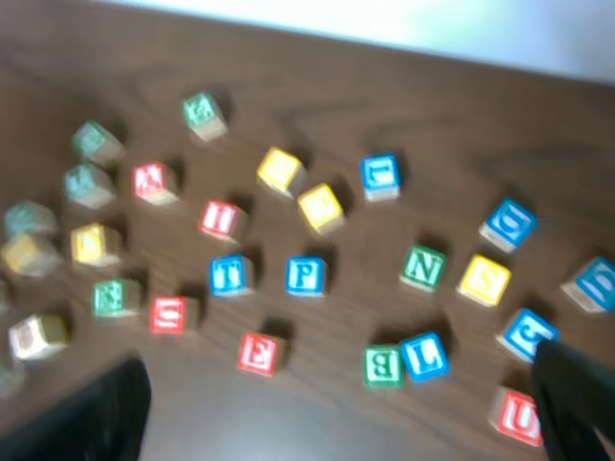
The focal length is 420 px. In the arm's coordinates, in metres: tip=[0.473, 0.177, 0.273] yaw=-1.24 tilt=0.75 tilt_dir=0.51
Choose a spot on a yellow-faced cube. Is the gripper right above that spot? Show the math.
Yellow-faced cube: pixel (483, 282)
Where the gripper would land: (379, 366)
Offset right in the picture ≈ 0.083 m
Offset up in the picture ≈ 0.063 m
Picture right, in the arm's axes = (cos(yaw), sin(yaw)) = (cos(-1.24), sin(-1.24)) = (0.325, -0.946)
Picture up, in the arm's axes = (-sin(yaw), cos(yaw)) = (0.946, 0.325)
Move = offset right * picture right + offset up * picture up = 0.083 * (0.325, -0.946) + 0.063 * (0.946, 0.325) = (0.087, -0.058) m
Target = tip + move = (0.473, 0.177) + (0.087, -0.058) = (0.560, 0.119) m
Distance to move = sqrt(0.087^2 + (-0.058)^2) = 0.105 m
Lined up (within 0.02 m)? 0.105 >= 0.02, so no
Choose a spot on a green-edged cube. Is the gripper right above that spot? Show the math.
Green-edged cube: pixel (381, 356)
Where the gripper would land: (379, 366)
Offset right in the picture ≈ 0.001 m
Offset up in the picture ≈ 0.008 m
Picture right, in the arm's axes = (cos(yaw), sin(yaw)) = (cos(-1.24), sin(-1.24)) = (0.325, -0.946)
Picture up, in the arm's axes = (-sin(yaw), cos(yaw)) = (0.946, 0.325)
Move = offset right * picture right + offset up * picture up = 0.001 * (0.325, -0.946) + 0.008 * (0.946, 0.325) = (0.008, 0.002) m
Target = tip + move = (0.473, 0.177) + (0.008, 0.002) = (0.481, 0.179) m
Distance to move = sqrt(0.008^2 + 0.002^2) = 0.008 m
Lined up (within 0.02 m)? 0.008 < 0.02, so yes
